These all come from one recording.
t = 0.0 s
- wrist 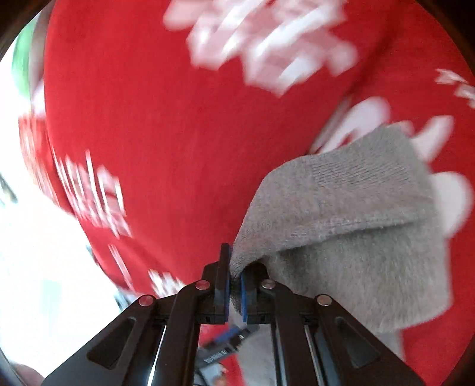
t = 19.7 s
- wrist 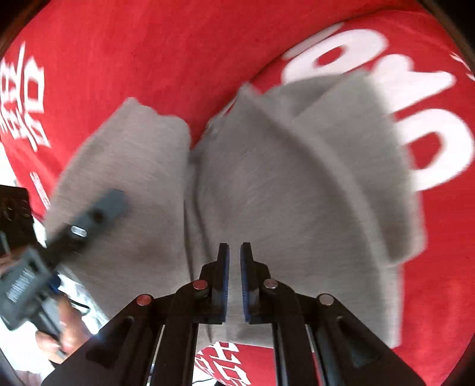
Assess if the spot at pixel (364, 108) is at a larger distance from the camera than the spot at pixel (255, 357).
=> nope
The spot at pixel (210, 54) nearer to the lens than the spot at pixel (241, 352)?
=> yep
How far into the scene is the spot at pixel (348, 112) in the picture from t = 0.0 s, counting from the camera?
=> 20.5cm
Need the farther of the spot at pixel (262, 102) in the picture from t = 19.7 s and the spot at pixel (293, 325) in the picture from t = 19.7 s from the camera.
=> the spot at pixel (262, 102) in the picture from t = 19.7 s
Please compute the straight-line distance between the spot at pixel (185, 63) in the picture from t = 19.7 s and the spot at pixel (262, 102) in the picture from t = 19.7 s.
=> 9.8cm
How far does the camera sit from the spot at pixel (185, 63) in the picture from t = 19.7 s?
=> 15.4cm
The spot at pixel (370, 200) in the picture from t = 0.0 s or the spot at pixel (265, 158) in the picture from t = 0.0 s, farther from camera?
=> the spot at pixel (265, 158) in the picture from t = 0.0 s
